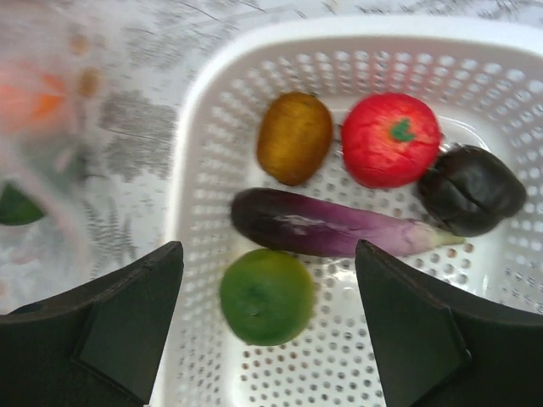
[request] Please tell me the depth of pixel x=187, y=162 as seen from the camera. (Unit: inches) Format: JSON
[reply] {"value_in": 9}
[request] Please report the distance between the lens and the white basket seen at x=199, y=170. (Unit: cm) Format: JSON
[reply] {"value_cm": 23}
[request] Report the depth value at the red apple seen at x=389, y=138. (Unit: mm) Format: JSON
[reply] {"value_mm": 193}
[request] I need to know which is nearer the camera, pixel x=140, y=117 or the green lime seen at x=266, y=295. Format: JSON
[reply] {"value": "green lime seen at x=266, y=295"}
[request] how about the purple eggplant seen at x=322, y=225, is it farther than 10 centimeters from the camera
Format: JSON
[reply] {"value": true}
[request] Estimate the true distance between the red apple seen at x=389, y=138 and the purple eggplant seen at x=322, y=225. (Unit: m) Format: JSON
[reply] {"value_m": 0.07}
